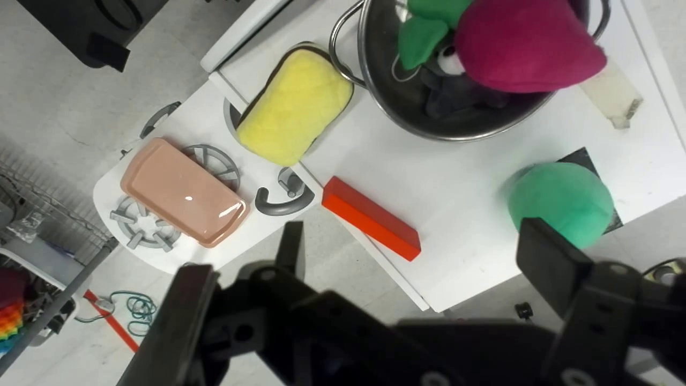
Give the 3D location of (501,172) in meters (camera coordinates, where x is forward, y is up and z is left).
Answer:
(0.308, 0.016, -0.125)

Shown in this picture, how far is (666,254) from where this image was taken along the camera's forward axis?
1197 mm

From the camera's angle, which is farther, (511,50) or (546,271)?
(511,50)

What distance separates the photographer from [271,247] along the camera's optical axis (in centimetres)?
139.3

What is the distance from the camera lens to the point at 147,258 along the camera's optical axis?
2.839 ft

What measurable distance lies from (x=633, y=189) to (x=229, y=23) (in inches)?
40.23

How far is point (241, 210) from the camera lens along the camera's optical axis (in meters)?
0.762

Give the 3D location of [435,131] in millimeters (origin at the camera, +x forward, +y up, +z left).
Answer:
(245, 38, -58)

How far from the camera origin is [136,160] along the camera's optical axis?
0.733m

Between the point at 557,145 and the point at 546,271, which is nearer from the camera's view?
the point at 546,271

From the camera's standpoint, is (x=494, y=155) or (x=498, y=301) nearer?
(x=494, y=155)

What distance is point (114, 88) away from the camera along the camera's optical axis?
1.158 meters

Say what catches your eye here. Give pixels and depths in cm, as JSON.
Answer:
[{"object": "tray", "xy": [185, 190], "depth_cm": 75.1}]

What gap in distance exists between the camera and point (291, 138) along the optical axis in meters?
0.259

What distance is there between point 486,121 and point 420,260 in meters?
0.160

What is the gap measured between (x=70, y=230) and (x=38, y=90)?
0.456 meters

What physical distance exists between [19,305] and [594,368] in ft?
5.030

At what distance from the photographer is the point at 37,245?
4.054 ft
